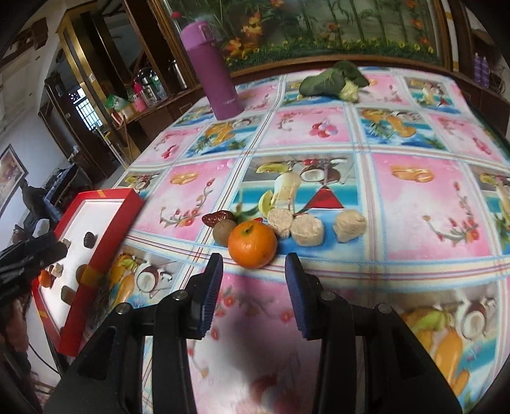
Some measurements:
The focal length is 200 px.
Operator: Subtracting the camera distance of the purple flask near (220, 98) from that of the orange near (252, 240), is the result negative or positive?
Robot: negative
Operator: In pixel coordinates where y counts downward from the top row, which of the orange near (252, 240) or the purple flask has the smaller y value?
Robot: the purple flask
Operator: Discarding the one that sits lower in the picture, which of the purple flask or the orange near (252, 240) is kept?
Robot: the purple flask
